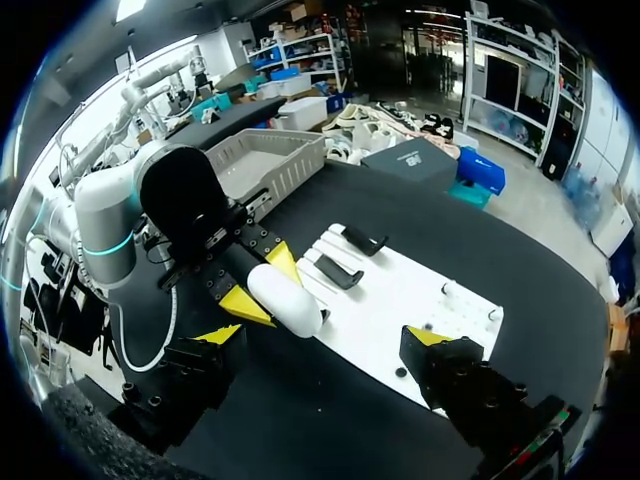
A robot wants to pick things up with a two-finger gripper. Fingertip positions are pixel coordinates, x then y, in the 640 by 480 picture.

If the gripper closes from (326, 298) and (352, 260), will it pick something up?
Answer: Yes

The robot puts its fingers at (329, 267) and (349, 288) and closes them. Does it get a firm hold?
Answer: No

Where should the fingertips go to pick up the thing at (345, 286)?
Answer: [[329, 290], [348, 266]]

